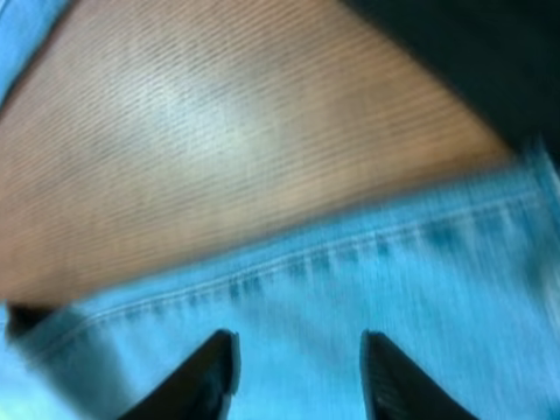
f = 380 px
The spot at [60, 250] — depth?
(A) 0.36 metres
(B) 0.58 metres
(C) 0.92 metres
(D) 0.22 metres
D
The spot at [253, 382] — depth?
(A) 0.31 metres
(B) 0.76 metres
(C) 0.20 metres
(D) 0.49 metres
C
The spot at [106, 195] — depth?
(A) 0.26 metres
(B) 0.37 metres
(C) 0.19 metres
C
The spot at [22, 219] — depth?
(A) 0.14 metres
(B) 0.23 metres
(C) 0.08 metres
B
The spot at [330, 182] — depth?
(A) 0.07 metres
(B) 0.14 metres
B
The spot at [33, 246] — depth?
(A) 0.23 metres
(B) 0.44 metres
A
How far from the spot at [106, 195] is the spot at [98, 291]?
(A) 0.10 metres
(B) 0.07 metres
B
